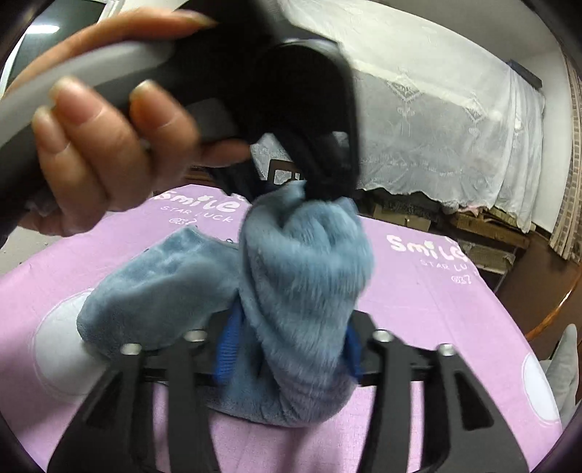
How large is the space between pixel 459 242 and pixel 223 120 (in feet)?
4.413

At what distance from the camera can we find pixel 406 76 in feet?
2.568

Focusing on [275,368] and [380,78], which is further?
[380,78]

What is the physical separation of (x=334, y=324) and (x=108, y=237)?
0.426 metres

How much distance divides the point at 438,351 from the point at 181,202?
581 millimetres

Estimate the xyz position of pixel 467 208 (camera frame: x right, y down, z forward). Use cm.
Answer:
(98.5, -16.4, 92.8)

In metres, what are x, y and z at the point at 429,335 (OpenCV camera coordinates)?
(0.186, 0.127, 0.230)

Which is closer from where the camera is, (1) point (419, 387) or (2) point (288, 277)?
(2) point (288, 277)

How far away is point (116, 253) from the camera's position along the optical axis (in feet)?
0.920

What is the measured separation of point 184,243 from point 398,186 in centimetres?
105.7

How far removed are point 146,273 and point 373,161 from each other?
1.052 meters

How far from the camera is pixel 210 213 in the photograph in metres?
0.487

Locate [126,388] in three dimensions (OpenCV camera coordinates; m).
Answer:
(-0.051, 0.047, 0.044)

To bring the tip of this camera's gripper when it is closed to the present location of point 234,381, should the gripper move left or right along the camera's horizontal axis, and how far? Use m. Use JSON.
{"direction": "left", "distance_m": 0.033}

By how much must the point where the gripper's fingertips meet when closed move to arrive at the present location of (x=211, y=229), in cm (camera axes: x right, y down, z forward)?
(-15.0, -5.5, 28.7)

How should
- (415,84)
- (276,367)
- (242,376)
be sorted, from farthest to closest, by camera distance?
(415,84), (242,376), (276,367)

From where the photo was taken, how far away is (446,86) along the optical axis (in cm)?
74.5

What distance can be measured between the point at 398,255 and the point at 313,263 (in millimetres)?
424

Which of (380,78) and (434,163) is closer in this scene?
(380,78)

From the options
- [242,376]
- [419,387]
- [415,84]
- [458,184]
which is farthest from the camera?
[458,184]

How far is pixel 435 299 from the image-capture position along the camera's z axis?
305mm

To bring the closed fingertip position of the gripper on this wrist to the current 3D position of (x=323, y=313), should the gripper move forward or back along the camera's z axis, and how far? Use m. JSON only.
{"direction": "back", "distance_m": 0.051}

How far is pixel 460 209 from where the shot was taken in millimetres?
941

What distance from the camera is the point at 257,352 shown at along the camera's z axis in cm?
11.1

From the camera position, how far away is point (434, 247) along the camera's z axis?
0.494 meters

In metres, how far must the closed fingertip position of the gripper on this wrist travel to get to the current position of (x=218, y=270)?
0.127

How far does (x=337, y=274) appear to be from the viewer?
7.9cm
